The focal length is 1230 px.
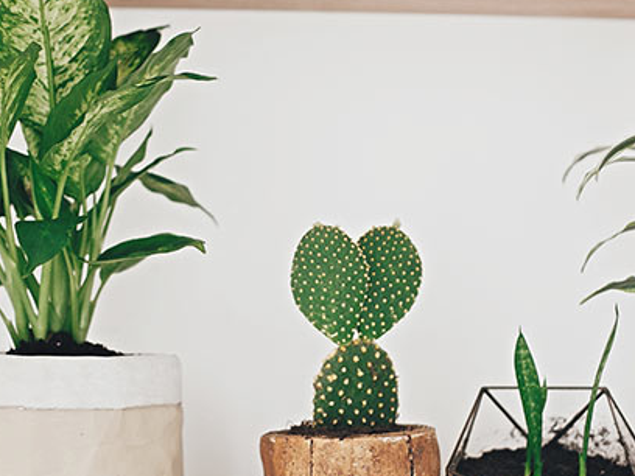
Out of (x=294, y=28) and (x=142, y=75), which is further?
(x=294, y=28)

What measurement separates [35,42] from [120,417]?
28 centimetres

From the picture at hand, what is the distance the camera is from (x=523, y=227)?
46.3 inches

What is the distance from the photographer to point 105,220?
980 millimetres

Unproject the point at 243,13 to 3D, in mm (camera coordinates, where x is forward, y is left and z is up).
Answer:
(1170, 70, 212)

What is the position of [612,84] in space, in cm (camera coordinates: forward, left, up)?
(119, -28, 15)

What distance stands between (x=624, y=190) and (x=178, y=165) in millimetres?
423

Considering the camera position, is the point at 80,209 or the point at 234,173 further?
the point at 234,173

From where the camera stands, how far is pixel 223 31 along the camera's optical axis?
117 centimetres

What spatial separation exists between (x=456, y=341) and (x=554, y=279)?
0.11 metres

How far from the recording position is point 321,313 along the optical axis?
0.94m

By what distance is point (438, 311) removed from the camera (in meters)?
1.16

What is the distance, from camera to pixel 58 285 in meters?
0.93

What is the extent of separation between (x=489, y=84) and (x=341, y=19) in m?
0.15

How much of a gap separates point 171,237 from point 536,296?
0.40 m

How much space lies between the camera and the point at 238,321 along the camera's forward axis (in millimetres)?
1146

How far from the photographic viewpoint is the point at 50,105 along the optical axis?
90 centimetres

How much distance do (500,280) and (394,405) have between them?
0.26 metres

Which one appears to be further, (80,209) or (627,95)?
(627,95)

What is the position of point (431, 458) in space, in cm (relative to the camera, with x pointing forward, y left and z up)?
(91, -8, -16)

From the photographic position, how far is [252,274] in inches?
45.3
